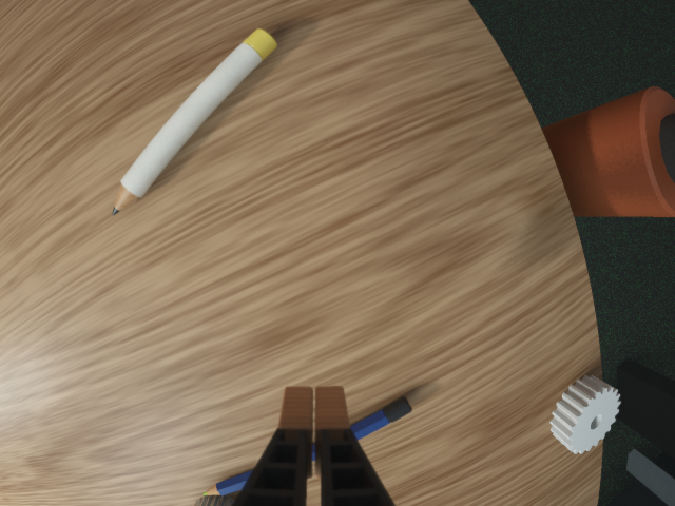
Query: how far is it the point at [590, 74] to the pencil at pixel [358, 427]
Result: 64 in.
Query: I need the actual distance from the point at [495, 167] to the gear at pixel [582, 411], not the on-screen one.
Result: 6 in.
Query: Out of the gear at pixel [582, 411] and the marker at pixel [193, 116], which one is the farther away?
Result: The gear.
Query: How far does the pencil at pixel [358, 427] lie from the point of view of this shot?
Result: 6 in.
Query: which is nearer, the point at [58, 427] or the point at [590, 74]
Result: The point at [58, 427].
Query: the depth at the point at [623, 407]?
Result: 45 in.
